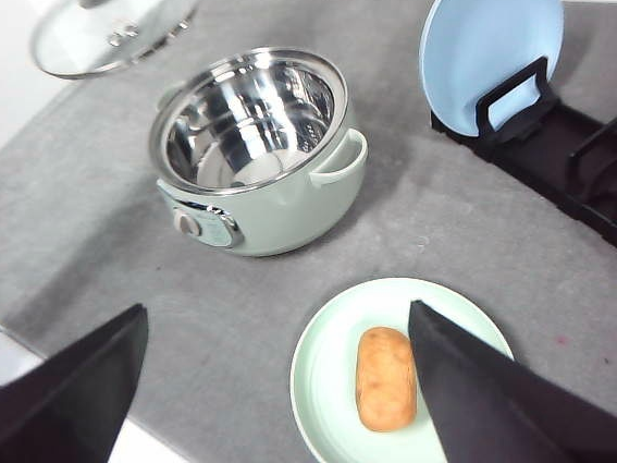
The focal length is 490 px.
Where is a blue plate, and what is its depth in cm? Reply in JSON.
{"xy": [486, 28], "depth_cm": 57.4}
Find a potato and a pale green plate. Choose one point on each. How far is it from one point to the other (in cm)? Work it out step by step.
Potato: at (385, 379), depth ≈ 42.1 cm
Pale green plate: at (329, 358), depth ≈ 48.8 cm
Offset across the image ≈ 4.1 cm
Depth offset = 48.8 − 42.1 = 6.7 cm
Straight-line distance = √(offset across the image² + depth offset²) = √(4.1² + 6.7²) = 7.9 cm
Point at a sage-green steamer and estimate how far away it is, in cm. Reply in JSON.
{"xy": [280, 203], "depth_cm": 50.3}
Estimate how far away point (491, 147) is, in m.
0.580
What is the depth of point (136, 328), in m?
0.113
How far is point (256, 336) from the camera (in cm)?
53.5
